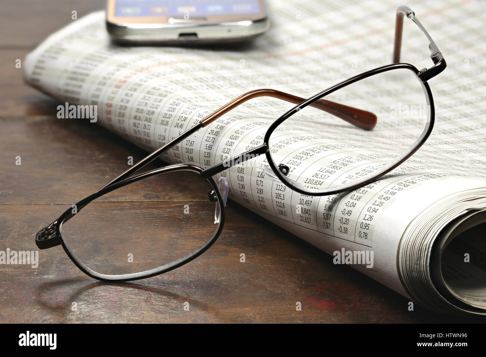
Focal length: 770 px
In this photo, of the metal rim of lens at (334, 89) and the brown temple tip at (348, 114), the one closer to the camera is the metal rim of lens.
In this photo, of the eyeglass temple arm at (323, 105) and the point at (89, 139), the one closer to the camera is the eyeglass temple arm at (323, 105).
In this photo, of the eyeglasses and the point at (314, 42), the one closer to the camera is the eyeglasses.
The distance from the camera to the point at (71, 139) comes out to 11.7 inches.
The point at (97, 113) is at a depth of 11.6 inches.
The brown temple tip at (348, 114) and the eyeglasses at (292, 161) sit about 1.8 inches from each other.
